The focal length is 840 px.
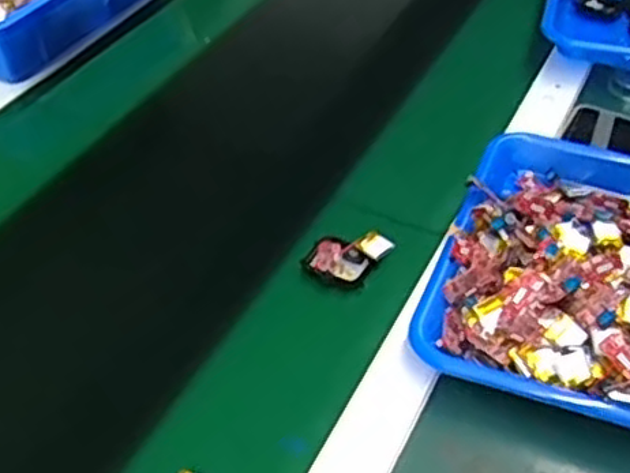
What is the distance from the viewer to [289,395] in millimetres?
512

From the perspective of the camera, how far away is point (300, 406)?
0.508 meters

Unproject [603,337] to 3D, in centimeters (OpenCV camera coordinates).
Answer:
(17.1, 6.0, 48.9)

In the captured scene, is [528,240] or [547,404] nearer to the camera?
[547,404]

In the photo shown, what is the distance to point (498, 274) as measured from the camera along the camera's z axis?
533mm

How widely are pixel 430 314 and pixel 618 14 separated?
17.24 inches

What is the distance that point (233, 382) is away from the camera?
1.701ft

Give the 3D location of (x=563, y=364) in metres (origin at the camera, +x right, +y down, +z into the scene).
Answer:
(0.147, 0.076, 0.489)

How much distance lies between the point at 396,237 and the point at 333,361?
11.0 centimetres

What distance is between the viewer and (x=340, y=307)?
562 mm

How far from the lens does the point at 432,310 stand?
525 mm

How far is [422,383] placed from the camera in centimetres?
51.1

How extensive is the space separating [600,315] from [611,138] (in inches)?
9.91

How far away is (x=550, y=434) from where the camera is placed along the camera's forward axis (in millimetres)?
471

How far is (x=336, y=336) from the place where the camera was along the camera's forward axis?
0.546 m

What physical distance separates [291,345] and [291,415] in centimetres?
5.4

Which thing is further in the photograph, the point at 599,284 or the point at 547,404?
the point at 599,284

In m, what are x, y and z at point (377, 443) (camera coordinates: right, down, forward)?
(0.038, 0.127, 0.511)

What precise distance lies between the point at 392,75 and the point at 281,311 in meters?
1.381

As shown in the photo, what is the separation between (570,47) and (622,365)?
0.357 m
